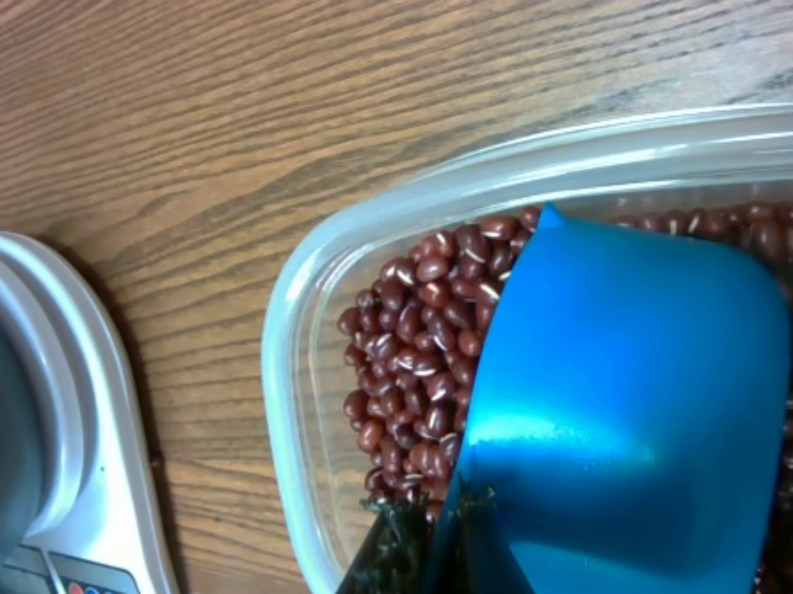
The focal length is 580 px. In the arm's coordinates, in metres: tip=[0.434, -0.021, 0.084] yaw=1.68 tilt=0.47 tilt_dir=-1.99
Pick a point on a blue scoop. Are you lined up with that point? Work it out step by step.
Blue scoop: at (623, 438)
Going straight down, the gripper lands at: (574, 376)
Offset right in the picture ≈ 0.025 m
Offset up in the picture ≈ 0.014 m (measured parallel to the ground, though from here the point appears below the landing spot)
Picture right, in the arm's axes = (cos(yaw), sin(yaw)) = (cos(1.68), sin(1.68)) = (-0.109, 0.994)
Picture up, in the arm's axes = (-sin(yaw), cos(yaw)) = (-0.994, -0.109)
Move = offset right · picture right + offset up · picture up = 0.025 · (-0.109, 0.994) + 0.014 · (-0.994, -0.109) = (-0.017, 0.023) m
Goal = tip + move = (0.434, -0.021) + (-0.017, 0.023) = (0.417, 0.002) m
Length of the move = √((-0.017)² + 0.023²) = 0.029 m
Lined up (within 0.02 m)? 0.029 ≥ 0.02, so no
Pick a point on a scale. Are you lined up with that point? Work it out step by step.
Scale: at (82, 585)
Going straight down, the gripper lands at: (574, 376)
Offset right in the picture ≈ -0.241 m
Offset up in the picture ≈ -0.139 m
Picture right, in the arm's axes = (cos(yaw), sin(yaw)) = (cos(1.68), sin(1.68)) = (-0.109, 0.994)
Picture up, in the arm's axes = (-sin(yaw), cos(yaw)) = (-0.994, -0.109)
Move = offset right · picture right + offset up · picture up = -0.241 · (-0.109, 0.994) + (-0.139) · (-0.994, -0.109) = (0.164, -0.224) m
Goal = tip + move = (0.434, -0.021) + (0.164, -0.224) = (0.598, -0.245) m
Length of the move = √(0.164² + (-0.224)²) = 0.278 m
Lined up (within 0.02 m)? 0.278 ≥ 0.02, so no
